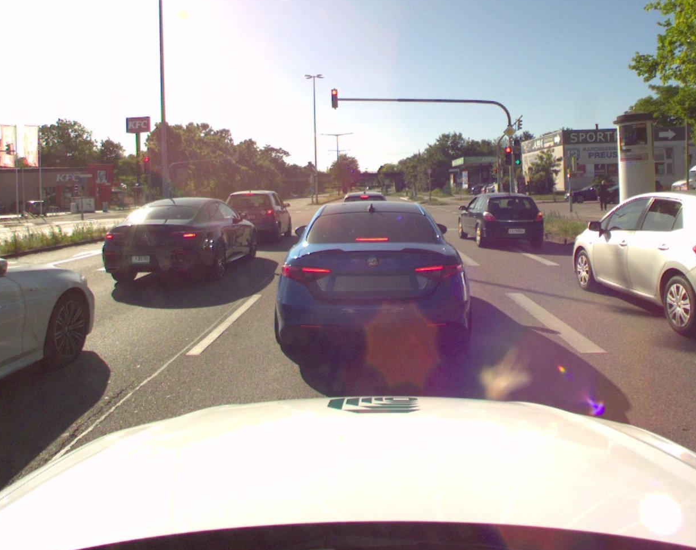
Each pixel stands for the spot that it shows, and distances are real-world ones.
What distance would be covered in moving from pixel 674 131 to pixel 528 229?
162ft

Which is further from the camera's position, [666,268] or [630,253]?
[630,253]

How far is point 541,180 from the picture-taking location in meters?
52.7

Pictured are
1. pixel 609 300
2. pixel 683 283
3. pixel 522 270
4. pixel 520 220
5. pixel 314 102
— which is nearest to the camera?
pixel 683 283

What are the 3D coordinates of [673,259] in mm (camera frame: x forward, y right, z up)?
(5718, 3438, 170)

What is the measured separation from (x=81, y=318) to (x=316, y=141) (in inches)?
2253

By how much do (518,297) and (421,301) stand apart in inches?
138

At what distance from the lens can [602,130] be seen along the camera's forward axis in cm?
5245

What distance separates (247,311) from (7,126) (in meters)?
56.1

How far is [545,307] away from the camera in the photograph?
280 inches

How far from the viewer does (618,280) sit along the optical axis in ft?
23.7

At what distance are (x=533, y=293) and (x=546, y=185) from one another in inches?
1912

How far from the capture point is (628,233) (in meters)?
6.88

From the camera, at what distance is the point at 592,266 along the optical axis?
8.01 metres

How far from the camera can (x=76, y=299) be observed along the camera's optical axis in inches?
208

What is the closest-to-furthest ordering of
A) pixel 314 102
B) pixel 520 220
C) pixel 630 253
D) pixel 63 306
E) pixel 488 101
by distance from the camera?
1. pixel 63 306
2. pixel 630 253
3. pixel 520 220
4. pixel 488 101
5. pixel 314 102

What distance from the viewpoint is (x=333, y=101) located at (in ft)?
77.6

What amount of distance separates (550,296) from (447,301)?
3.61m

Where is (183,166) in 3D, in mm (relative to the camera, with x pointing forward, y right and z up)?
(70950, -21308, 14031)

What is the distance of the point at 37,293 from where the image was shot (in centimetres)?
467

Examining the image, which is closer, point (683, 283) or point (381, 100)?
point (683, 283)

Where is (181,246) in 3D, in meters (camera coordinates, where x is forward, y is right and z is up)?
(8.80, -2.61, 0.48)

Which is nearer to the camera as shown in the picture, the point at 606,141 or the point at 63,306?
the point at 63,306
